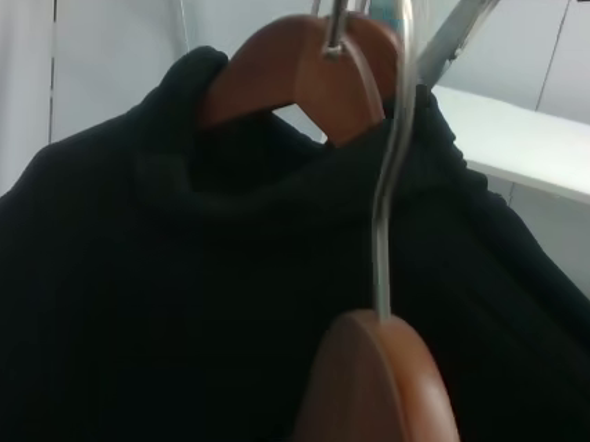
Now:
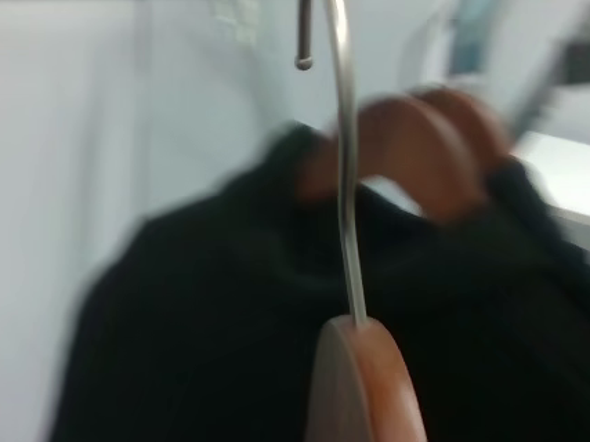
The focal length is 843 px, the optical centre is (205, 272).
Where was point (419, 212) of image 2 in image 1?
[323, 138]
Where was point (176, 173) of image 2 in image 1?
[88, 113]
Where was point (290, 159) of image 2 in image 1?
[196, 83]
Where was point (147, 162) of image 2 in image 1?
[58, 100]
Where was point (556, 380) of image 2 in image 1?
[448, 303]
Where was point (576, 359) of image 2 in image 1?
[469, 283]
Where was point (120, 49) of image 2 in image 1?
out of view
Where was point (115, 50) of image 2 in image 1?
out of view
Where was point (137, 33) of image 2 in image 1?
out of view
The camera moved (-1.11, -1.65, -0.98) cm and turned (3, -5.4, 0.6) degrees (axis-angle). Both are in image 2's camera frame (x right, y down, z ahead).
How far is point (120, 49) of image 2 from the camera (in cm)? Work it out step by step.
In image 1: out of view, so can't triangulate
Estimated depth: about 113.7 cm
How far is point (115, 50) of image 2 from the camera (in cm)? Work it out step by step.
In image 1: out of view, so can't triangulate
Estimated depth: about 112.9 cm
